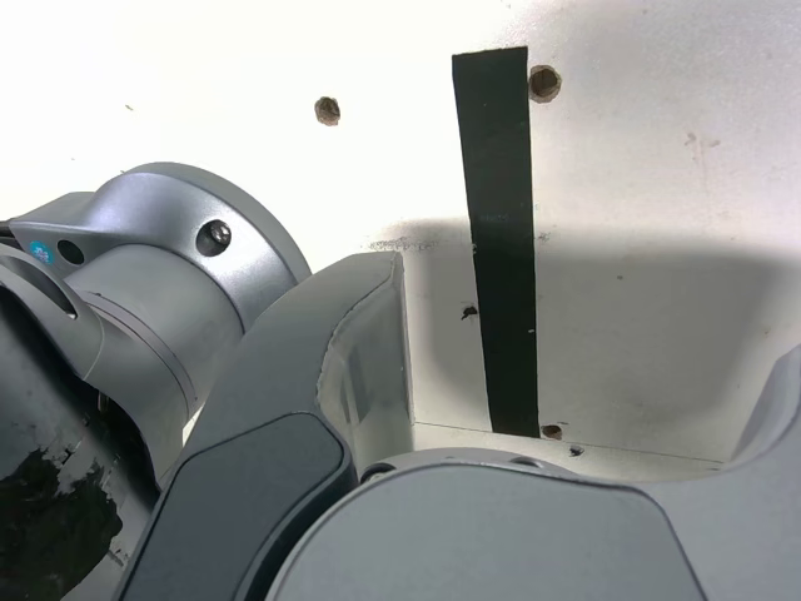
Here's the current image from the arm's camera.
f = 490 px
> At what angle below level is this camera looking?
50°
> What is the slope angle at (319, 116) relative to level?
0°
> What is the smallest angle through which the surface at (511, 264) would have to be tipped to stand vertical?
89°
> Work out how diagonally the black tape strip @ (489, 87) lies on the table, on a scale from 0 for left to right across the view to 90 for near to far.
79°
